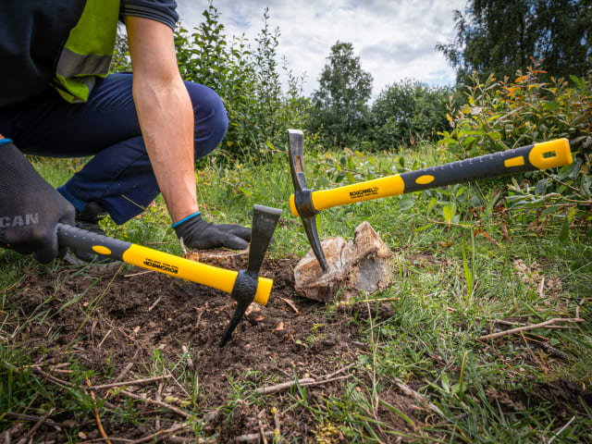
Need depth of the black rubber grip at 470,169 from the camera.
about 50.6 cm
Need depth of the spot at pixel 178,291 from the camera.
about 57.2 cm
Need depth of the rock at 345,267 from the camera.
about 56.5 cm
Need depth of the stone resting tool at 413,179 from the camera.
about 53.2 cm
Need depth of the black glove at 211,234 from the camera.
about 62.5 cm
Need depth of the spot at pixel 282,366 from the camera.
about 43.6 cm
